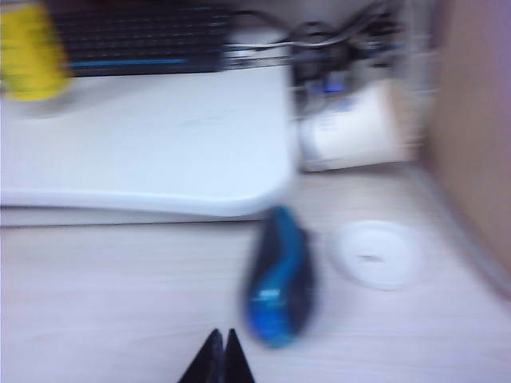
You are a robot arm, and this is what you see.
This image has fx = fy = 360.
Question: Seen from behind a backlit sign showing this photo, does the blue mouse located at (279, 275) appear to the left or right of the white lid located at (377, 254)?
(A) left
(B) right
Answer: (B)

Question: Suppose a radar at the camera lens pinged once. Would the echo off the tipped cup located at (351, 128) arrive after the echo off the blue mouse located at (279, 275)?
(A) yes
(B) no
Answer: (A)

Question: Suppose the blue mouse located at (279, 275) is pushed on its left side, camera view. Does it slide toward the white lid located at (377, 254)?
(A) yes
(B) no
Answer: (A)

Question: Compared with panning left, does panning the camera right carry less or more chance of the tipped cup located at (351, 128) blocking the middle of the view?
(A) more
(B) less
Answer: (A)

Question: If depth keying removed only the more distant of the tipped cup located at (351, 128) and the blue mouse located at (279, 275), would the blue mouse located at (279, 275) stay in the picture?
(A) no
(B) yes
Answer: (B)

